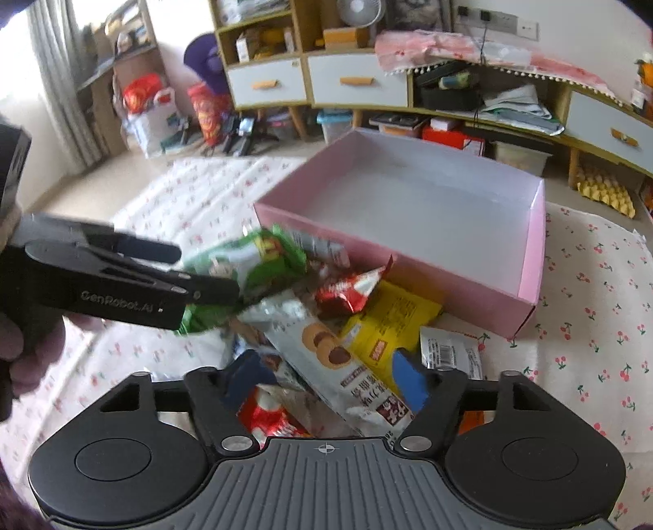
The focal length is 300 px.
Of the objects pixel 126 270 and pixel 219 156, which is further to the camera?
pixel 219 156

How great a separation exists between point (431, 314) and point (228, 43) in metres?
1.336

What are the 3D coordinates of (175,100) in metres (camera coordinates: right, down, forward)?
(-0.928, -1.105, 1.447)

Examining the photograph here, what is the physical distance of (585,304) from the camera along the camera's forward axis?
0.205 metres

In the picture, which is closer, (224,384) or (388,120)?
(224,384)

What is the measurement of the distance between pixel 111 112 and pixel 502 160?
247.5 cm

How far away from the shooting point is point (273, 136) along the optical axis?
1239 mm

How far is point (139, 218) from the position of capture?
39.0 cm

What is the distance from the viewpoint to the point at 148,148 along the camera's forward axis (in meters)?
1.486

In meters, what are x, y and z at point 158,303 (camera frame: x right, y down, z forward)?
(-0.074, 0.010, 0.118)

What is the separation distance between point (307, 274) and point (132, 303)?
14.1 cm

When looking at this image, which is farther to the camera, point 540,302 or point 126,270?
point 540,302

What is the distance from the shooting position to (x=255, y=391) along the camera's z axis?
0.172 meters

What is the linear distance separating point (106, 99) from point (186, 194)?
84.90 inches

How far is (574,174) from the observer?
0.776 meters

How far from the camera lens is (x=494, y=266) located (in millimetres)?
250

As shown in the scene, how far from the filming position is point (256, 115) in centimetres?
117.8

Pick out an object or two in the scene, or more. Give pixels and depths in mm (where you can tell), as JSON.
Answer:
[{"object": "pink box", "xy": [530, 253]}, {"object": "red wrapper", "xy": [347, 289], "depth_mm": 207}, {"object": "silver cookie packet", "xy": [326, 347], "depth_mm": 176}, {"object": "yellow packet", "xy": [388, 321], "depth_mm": 206}]
